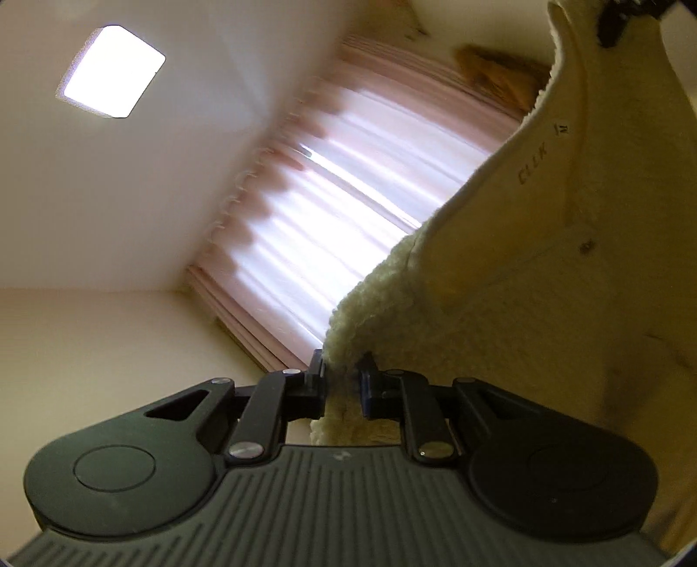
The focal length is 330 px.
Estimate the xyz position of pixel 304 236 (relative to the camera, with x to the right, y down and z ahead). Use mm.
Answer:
(-250, -279, 2184)

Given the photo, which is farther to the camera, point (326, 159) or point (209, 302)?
point (209, 302)

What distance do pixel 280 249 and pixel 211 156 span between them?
2.678 ft

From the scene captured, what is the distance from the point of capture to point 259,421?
0.07 metres

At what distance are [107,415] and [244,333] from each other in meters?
1.22

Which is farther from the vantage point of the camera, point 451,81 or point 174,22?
point 451,81

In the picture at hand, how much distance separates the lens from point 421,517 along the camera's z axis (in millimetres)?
42

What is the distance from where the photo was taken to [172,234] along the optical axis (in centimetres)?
214.6

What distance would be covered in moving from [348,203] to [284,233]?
49.7 cm

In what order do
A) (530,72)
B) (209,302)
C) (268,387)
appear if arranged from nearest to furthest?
1. (268,387)
2. (530,72)
3. (209,302)

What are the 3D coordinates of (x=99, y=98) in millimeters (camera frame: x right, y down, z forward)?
(-1137, -840, 1022)

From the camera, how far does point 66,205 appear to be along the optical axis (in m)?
1.31

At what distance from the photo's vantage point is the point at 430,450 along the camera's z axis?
0.197 feet

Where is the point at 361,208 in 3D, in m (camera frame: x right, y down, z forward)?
(0.127, -0.445, 2.065)

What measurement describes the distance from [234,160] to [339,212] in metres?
0.86

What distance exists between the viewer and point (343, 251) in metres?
2.10

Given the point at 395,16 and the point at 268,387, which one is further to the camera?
the point at 395,16

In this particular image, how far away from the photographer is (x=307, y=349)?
217.7 cm

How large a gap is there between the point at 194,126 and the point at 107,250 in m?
0.99

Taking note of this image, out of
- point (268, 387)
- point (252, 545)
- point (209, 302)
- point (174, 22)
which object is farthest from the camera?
point (209, 302)

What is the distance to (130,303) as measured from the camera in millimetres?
2040

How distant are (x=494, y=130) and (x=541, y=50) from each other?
67.3 centimetres

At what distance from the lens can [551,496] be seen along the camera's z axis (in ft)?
0.13
